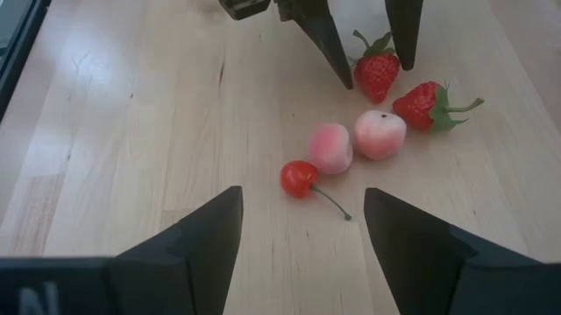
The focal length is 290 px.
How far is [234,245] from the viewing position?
3.59 inches

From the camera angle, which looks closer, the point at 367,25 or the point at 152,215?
the point at 152,215

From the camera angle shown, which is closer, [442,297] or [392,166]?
[442,297]

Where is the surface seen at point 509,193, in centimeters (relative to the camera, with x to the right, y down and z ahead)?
(14.5, 2.4, 17.8)

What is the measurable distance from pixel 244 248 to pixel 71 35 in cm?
32.1

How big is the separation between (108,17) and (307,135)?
0.919 ft

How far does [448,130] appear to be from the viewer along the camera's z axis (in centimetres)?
20.2

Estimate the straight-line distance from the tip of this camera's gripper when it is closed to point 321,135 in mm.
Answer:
86

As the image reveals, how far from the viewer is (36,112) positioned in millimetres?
279

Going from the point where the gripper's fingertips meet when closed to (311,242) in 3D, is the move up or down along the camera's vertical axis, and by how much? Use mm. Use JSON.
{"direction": "down", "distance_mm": 39}

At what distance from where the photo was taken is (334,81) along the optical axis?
0.235 metres

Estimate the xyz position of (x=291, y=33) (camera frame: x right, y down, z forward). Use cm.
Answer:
(1.1, -11.4, 26.5)

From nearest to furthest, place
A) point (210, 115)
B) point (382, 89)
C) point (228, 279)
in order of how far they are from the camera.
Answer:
point (228, 279), point (382, 89), point (210, 115)

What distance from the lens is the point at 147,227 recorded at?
209mm

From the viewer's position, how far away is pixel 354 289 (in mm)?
171

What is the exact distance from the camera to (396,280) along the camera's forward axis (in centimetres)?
8.5

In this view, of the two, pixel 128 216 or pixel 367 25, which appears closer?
pixel 128 216

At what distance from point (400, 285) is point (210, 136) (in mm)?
185

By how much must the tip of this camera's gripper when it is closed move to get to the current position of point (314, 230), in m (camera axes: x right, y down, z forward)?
(0.012, 0.031, 0.080)

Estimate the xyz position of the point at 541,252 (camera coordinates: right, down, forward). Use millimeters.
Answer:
(151, 56, 163)

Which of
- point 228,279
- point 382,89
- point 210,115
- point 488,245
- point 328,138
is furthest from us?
point 210,115

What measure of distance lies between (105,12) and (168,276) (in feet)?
1.261

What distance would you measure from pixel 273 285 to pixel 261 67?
0.583 feet

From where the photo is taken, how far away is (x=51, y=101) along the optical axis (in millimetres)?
282

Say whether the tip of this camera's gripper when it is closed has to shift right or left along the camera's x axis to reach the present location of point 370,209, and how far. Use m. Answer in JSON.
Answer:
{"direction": "right", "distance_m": 0.022}

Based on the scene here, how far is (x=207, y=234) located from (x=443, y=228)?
0.059 meters

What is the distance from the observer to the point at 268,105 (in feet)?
0.774
